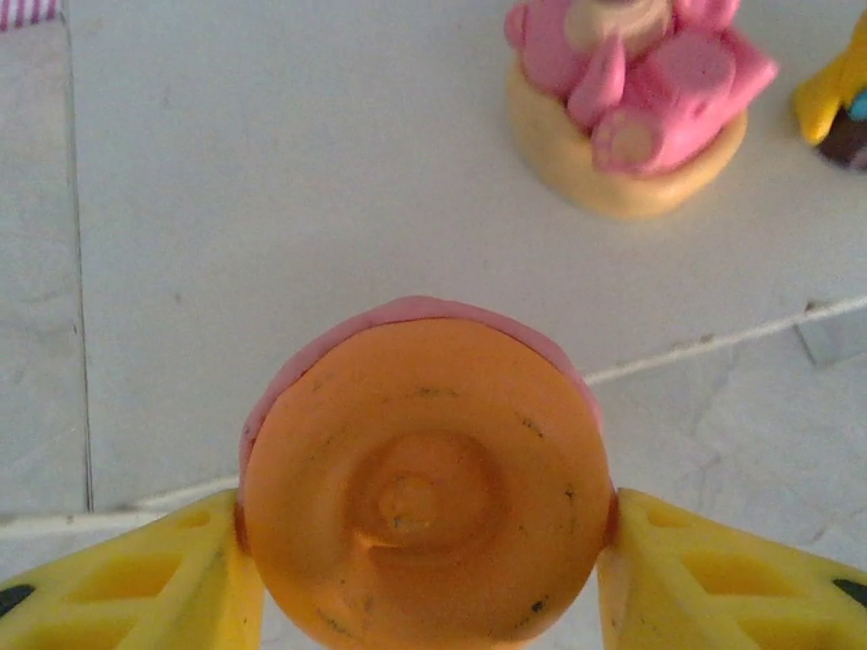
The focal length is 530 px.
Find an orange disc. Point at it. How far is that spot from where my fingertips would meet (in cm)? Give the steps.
Where the fingertips would meet: at (430, 528), depth ≈ 9.3 cm
Orange disc: at (428, 494), depth ≈ 8.0 cm
Ahead = object depth − fingertip depth = 8.0 − 9.3 = -1.3 cm
Right of the fingertips ≈ 0.0 cm
Down from the fingertips ≈ -1.0 cm
Straight-line distance = √(ahead² + right² + down²) = √((-1.3)² + 0.0² + (-1.0)²) = 1.6 cm
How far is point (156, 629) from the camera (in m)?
0.056
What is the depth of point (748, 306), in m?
0.127
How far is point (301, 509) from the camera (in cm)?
7.5
